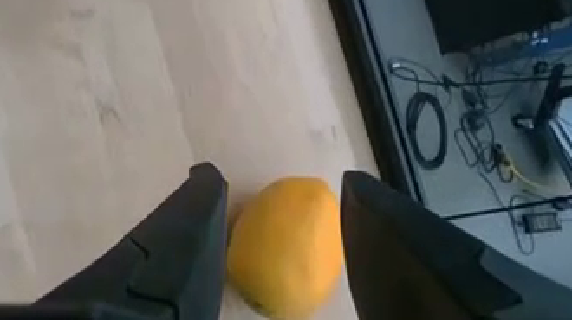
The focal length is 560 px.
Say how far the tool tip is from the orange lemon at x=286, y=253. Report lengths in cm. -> 17 cm
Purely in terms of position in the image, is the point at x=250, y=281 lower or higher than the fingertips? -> lower
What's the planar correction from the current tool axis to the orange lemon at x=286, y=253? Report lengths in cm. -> 1 cm right and 11 cm down
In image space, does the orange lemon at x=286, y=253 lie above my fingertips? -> no
